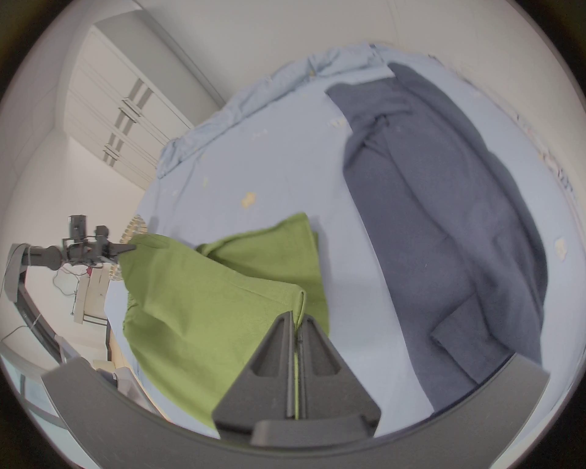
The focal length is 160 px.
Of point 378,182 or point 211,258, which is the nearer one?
point 378,182

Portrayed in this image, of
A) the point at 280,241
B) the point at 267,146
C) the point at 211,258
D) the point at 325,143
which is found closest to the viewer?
the point at 280,241

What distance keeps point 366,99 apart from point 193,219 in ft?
1.517

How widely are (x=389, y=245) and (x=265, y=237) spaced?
141 mm

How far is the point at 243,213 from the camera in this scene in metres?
0.269

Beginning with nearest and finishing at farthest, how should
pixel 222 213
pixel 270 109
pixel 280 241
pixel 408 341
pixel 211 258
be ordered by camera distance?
1. pixel 408 341
2. pixel 280 241
3. pixel 211 258
4. pixel 222 213
5. pixel 270 109

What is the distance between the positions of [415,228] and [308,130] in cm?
28.6

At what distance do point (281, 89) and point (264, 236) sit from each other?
61.6 cm

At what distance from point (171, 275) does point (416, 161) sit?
422 millimetres

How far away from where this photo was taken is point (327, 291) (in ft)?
0.516

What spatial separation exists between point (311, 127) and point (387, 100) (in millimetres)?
165

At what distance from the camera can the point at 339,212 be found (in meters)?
0.191

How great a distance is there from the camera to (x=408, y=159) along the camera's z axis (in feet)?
0.542

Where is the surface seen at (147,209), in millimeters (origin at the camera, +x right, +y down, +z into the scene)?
(-776, -135, 654)

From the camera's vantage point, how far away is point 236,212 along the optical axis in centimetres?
27.8

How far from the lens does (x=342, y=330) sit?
0.136 metres

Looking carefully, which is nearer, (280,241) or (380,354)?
(380,354)

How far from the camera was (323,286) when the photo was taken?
160 millimetres

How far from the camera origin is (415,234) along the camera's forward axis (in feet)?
0.441

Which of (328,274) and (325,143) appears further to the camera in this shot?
(325,143)

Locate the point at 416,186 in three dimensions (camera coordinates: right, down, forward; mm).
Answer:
(141, -55, 147)

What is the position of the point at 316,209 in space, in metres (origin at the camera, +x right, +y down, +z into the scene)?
(0.032, -0.034, 0.208)

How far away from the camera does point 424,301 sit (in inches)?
4.26
